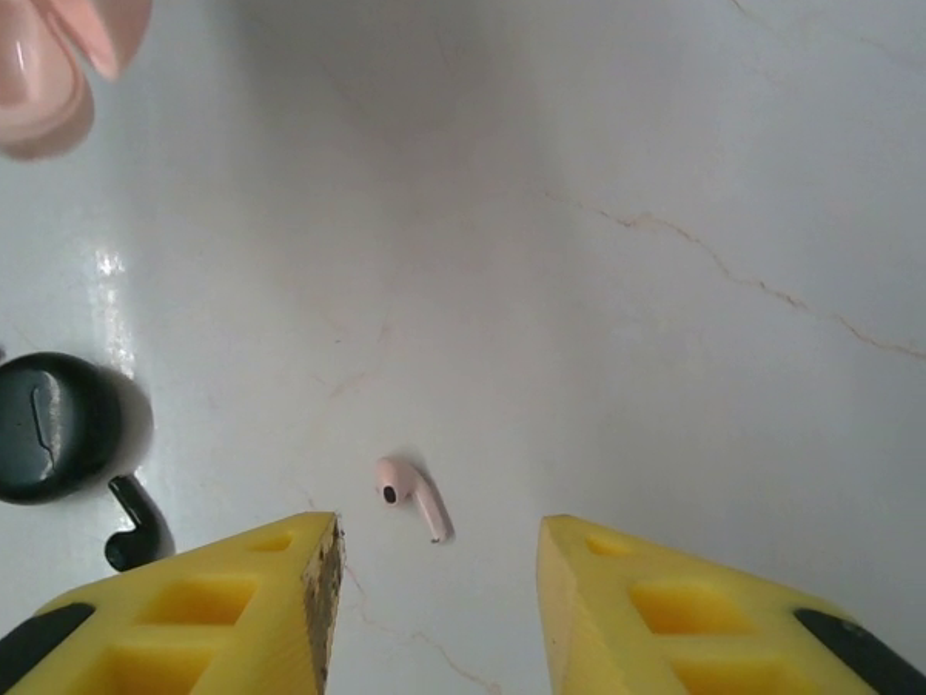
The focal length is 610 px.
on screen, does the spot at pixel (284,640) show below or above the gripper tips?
below
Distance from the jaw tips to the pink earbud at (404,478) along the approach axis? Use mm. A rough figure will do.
87 mm
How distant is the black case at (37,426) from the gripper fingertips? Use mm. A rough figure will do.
157 mm
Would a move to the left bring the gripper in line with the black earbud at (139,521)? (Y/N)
Y
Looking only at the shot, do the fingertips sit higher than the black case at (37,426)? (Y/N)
N
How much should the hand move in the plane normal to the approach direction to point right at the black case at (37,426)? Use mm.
126 mm to the left, 41 mm down
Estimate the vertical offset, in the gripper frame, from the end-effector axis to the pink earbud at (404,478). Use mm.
62 mm down
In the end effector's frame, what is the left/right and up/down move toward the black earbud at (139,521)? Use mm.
97 mm to the left, 73 mm down
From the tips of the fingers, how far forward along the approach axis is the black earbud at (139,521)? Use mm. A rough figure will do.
77 mm
